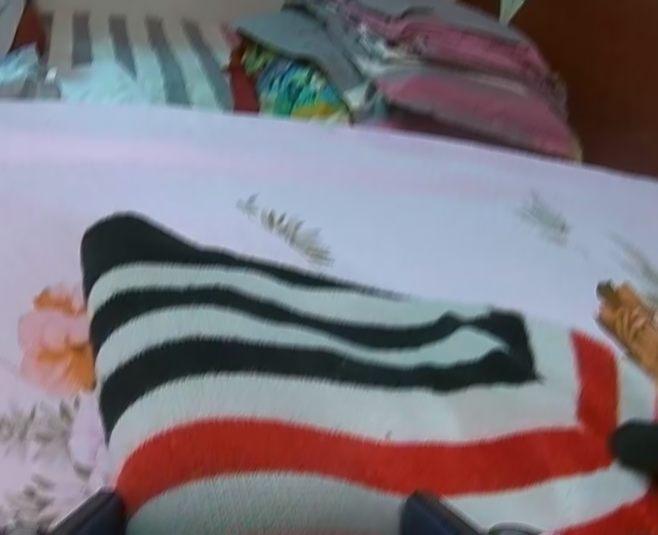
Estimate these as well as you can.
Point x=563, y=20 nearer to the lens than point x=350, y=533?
no

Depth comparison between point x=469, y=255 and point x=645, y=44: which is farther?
point x=645, y=44

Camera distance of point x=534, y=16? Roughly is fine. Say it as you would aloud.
one hundred forty centimetres

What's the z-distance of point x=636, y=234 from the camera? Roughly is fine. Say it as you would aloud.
fifty-one centimetres

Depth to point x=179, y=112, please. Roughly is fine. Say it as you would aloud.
forty-one centimetres

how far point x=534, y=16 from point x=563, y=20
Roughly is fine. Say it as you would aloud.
eleven centimetres

